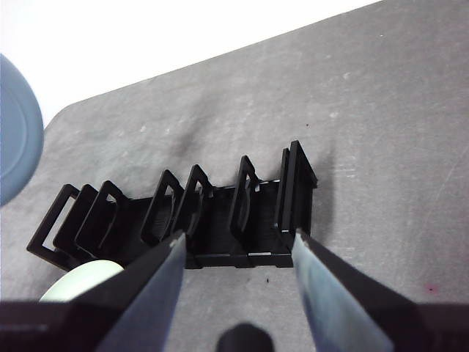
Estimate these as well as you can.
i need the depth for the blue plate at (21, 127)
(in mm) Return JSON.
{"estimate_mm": 320}

